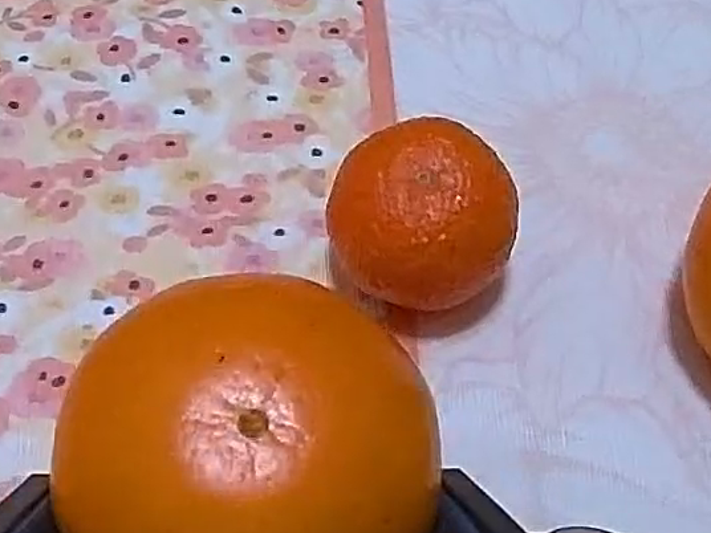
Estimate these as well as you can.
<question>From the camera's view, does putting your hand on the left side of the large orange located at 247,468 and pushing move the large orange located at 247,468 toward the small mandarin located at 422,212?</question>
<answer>Yes.</answer>
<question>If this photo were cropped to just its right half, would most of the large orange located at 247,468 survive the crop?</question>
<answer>No.</answer>
